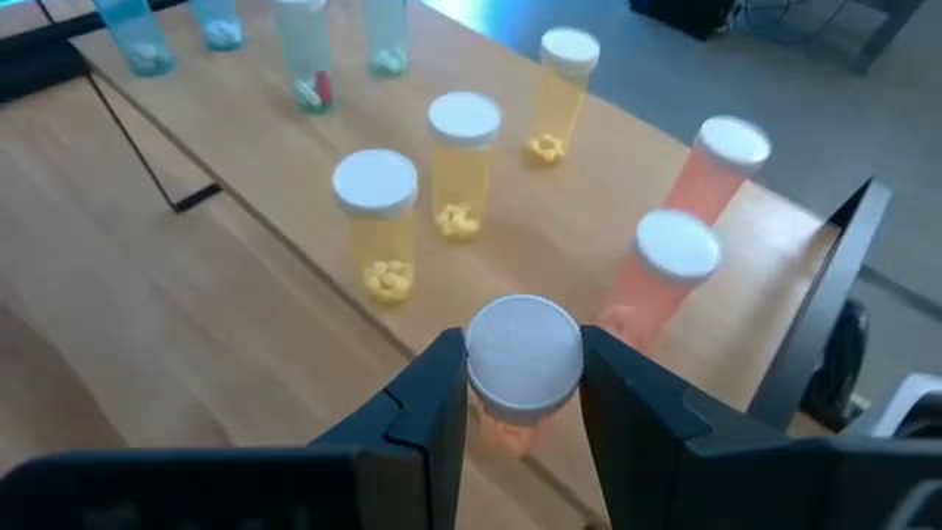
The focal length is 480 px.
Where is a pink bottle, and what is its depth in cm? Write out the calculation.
Location: (671, 262)
Endpoints: (625, 258), (687, 296)
Size in pixels = √((687 − 625)² + (296 − 258)²) = 73 px
Actual size ≈ 2.2 cm
Distance from the camera = focal length × actual size ÷ size in pixels = 480 × 2.2 ÷ 73 = 14.5 cm
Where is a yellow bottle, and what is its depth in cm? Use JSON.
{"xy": [374, 175], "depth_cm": 15.1}
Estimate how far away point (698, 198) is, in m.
0.196
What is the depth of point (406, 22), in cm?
27.1
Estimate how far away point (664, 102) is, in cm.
206.5
